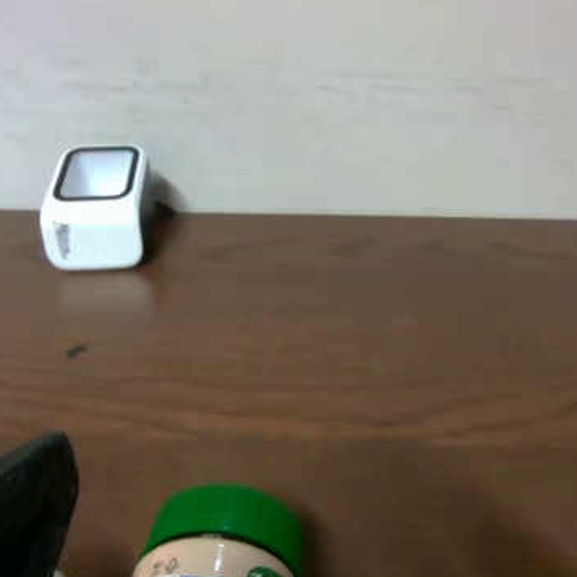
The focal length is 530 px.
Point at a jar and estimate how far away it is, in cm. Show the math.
Location: (227, 537)
Opposite edges: (151, 534), (300, 534)
Size in pixels = 300 - 151 = 149 px
Actual size: about 5.9 cm
Distance = focal length * actual size / size in pixels = 530 * 5.9 / 149 = 21.0 cm
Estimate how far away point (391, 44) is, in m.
0.52
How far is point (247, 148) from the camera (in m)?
0.58
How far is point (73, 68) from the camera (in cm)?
54.2
